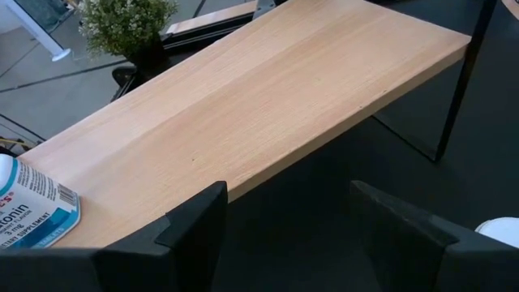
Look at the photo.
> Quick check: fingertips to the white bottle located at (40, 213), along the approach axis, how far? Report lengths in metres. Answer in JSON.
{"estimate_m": 0.049}
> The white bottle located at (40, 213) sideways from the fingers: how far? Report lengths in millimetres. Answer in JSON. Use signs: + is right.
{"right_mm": -156}
